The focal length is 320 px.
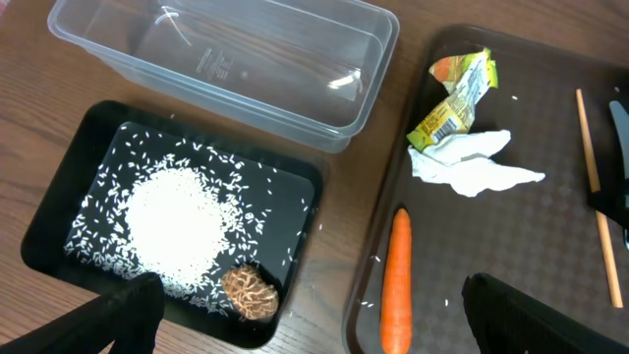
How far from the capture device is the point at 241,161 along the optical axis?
1.199 feet

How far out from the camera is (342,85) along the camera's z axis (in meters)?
0.381

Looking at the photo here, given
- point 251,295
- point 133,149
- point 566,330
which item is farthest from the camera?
point 133,149

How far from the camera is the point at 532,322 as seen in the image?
0.226 ft

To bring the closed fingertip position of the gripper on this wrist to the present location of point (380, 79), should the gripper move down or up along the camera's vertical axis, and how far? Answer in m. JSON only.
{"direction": "up", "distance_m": 0.121}

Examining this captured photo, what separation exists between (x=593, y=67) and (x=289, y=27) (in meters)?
0.365

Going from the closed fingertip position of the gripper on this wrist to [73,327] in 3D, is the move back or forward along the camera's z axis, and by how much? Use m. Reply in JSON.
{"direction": "back", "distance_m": 0.034}

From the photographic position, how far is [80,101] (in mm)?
390

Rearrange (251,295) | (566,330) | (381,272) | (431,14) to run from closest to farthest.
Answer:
(566,330), (251,295), (381,272), (431,14)

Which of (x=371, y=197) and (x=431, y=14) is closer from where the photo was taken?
(x=371, y=197)

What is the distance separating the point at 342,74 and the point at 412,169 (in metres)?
0.140

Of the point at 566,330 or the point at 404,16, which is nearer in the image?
the point at 566,330

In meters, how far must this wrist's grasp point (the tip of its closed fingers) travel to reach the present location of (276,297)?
0.246

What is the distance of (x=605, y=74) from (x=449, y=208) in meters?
0.254

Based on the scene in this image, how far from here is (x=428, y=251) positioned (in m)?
0.340

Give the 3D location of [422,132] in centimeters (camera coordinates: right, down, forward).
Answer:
(10.9, -4.7, 33.2)

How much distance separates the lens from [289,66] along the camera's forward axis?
38.9cm

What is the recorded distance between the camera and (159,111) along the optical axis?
0.384 metres

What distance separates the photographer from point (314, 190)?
0.357 metres

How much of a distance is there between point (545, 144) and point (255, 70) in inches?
13.80

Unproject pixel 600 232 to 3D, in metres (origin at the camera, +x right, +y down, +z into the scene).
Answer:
(0.304, 0.059, 0.339)

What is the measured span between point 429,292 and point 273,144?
0.768 feet

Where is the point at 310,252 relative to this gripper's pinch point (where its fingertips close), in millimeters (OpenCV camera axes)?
(-7, 47, 250)

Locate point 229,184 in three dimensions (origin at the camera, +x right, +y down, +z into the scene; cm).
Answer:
(-9.9, 0.8, 36.0)

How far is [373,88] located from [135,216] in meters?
0.290

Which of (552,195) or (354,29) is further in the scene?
(552,195)

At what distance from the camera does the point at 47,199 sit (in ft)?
1.076
